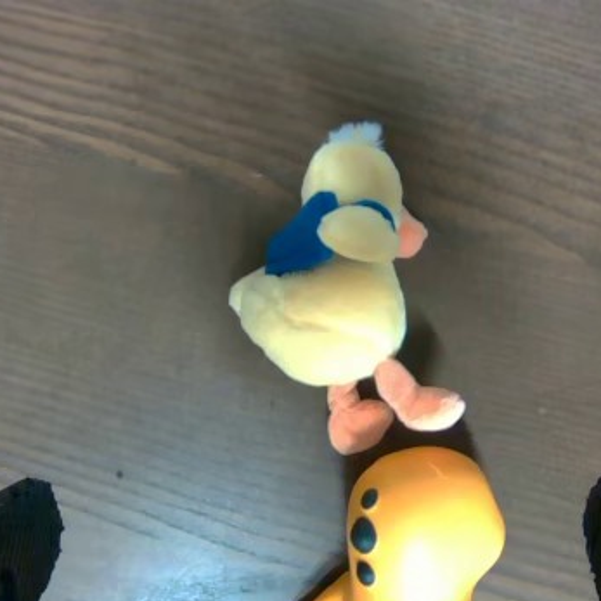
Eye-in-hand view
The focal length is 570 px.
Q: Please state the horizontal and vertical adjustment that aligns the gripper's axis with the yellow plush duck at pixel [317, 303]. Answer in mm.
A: Right 1 mm and down 25 mm.
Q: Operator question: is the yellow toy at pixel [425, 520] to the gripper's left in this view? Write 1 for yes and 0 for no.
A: 0
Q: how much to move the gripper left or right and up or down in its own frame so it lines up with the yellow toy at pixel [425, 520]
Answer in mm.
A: Right 43 mm and down 98 mm.
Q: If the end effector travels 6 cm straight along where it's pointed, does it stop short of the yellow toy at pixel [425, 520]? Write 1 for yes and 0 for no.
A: 1
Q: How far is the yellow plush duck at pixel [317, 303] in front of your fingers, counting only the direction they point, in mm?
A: Roughly 135 mm.
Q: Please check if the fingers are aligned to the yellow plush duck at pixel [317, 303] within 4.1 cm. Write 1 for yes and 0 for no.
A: 1
